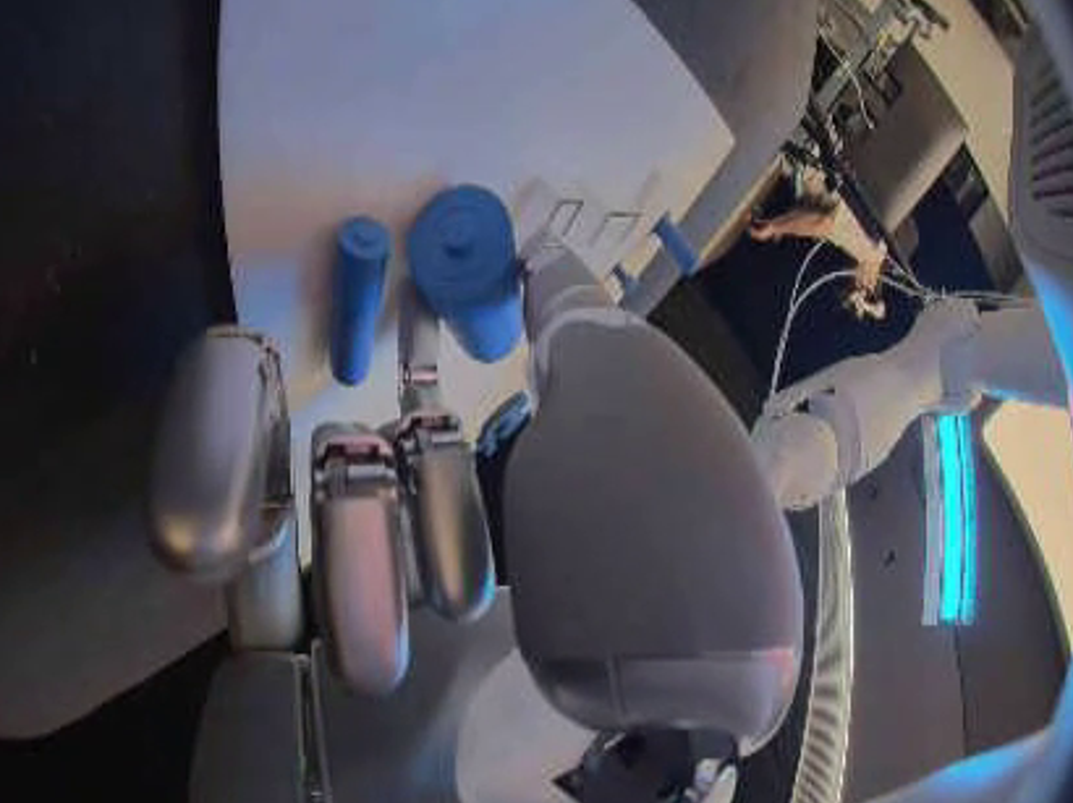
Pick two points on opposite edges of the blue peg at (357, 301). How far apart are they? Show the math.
Physical span: about 4.7 cm
Edges: (352, 383), (364, 219)
Span in pixels = sqrt((364 - 352)^2 + (383 - 219)^2) = 164 px
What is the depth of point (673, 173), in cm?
21.2
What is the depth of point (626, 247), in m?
0.242
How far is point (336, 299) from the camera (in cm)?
9.3
